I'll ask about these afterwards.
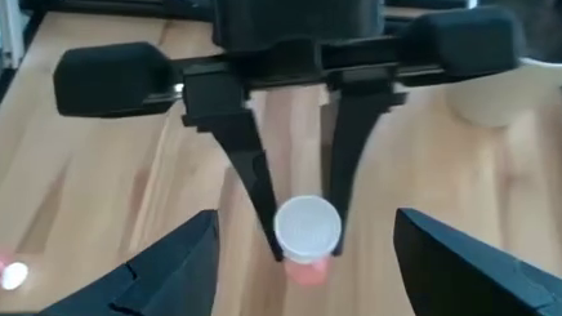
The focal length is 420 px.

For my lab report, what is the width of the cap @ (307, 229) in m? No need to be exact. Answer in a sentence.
The estimated width of the cap @ (307, 229) is 0.03 m.

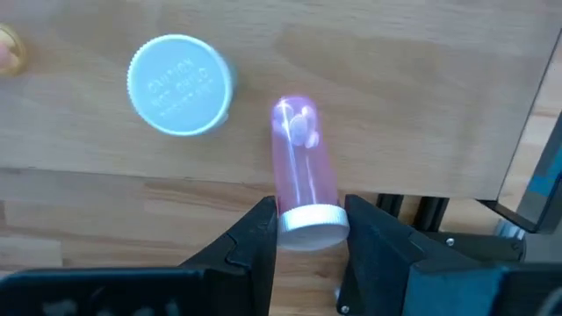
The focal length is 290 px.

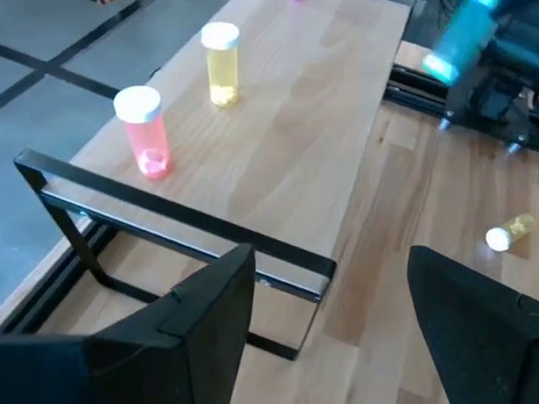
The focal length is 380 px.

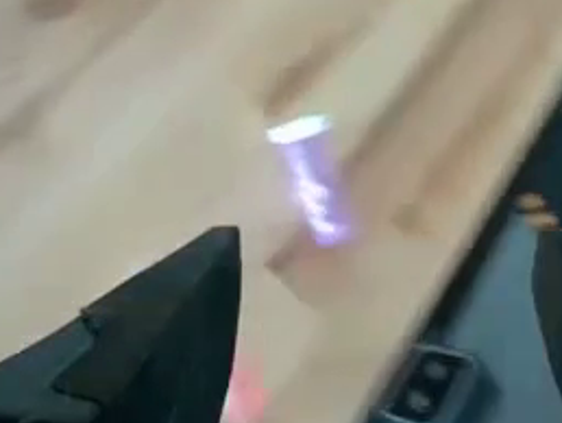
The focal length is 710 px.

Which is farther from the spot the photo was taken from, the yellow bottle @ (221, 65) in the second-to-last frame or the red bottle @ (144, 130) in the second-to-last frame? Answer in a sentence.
Ranking the yellow bottle @ (221, 65) in the second-to-last frame and the red bottle @ (144, 130) in the second-to-last frame by depth, the farther comes out as the yellow bottle.

